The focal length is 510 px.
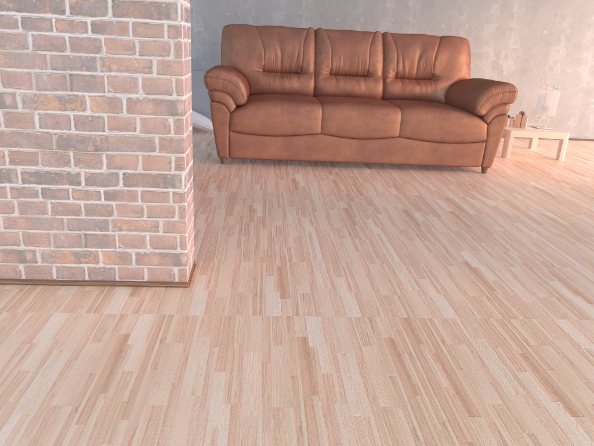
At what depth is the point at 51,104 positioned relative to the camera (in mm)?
1607

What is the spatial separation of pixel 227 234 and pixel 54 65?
3.42 ft

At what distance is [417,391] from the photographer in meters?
1.35

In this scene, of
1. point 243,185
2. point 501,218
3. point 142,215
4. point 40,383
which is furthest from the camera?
point 243,185

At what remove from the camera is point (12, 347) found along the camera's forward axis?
56.8 inches

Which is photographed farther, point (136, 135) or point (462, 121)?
point (462, 121)

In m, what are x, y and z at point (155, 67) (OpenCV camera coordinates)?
(-0.44, -0.48, 1.59)

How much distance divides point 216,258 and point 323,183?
1.38 m

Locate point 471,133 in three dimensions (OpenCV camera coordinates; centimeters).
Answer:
(124, -64, 366)

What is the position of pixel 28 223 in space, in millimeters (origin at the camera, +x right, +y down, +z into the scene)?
(-902, 1, 1729)

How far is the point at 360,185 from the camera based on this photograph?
330 cm

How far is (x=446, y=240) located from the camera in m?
2.44

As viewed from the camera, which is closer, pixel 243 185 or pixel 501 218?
pixel 501 218

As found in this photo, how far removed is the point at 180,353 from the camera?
146 cm

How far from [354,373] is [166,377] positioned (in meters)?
0.50

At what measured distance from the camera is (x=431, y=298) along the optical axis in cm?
186

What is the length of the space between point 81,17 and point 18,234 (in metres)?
0.74

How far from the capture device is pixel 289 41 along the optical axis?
13.4ft

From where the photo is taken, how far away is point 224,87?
3.46m

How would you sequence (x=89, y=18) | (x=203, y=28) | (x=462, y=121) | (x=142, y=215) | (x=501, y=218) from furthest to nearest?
1. (x=203, y=28)
2. (x=462, y=121)
3. (x=501, y=218)
4. (x=142, y=215)
5. (x=89, y=18)

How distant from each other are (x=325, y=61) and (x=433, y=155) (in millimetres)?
1176

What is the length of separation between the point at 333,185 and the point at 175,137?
67.9 inches

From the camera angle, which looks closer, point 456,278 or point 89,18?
point 89,18
